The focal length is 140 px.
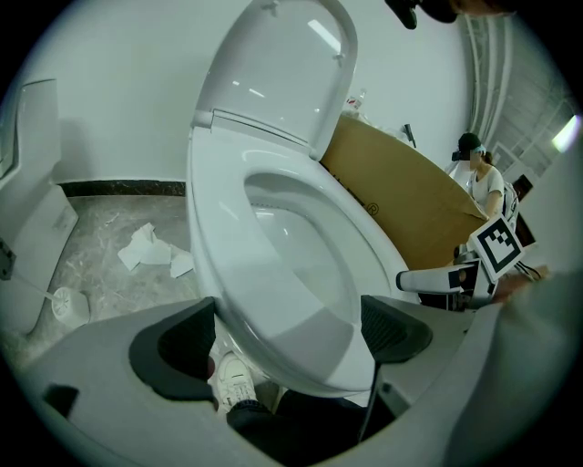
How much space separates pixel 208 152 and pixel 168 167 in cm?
62.9

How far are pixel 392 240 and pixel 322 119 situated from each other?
0.418 metres

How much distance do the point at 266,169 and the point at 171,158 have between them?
22.80 inches

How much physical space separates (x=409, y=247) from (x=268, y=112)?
19.19 inches

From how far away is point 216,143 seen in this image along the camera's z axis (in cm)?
15.5

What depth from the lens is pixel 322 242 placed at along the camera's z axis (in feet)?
1.262

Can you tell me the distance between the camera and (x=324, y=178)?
357mm

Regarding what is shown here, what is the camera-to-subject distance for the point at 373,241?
0.261 metres

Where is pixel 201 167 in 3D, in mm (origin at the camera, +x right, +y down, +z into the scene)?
(-93, -67, 121)

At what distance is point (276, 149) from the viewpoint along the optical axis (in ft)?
1.043

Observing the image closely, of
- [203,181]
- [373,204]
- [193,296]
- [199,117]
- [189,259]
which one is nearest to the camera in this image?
[203,181]

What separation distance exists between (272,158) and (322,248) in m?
0.264

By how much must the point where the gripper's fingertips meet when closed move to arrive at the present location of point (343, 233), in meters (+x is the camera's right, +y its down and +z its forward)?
(0.118, -0.048, 0.207)

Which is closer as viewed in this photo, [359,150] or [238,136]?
[238,136]

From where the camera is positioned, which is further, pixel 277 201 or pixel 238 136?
pixel 277 201

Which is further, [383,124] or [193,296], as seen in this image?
[383,124]

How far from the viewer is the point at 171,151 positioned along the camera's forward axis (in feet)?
1.469

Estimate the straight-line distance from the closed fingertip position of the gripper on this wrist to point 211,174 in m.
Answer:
0.141

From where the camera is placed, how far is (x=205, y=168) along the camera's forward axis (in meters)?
0.122

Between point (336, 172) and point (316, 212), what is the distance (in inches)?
6.32

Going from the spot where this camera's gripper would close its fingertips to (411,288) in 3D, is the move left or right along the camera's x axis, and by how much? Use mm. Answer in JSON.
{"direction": "right", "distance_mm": 133}

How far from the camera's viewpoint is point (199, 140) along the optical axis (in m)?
0.180

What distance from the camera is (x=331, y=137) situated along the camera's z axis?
38.3 centimetres

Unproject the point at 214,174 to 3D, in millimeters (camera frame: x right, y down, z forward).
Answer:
(-77, -57, 122)

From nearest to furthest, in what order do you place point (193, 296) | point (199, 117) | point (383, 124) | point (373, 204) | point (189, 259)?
point (199, 117), point (373, 204), point (193, 296), point (189, 259), point (383, 124)

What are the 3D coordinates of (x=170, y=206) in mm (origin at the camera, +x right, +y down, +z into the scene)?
(-605, -126, 560)

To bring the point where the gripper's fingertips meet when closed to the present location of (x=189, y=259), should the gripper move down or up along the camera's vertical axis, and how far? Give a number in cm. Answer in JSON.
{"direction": "down", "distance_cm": 5.2}
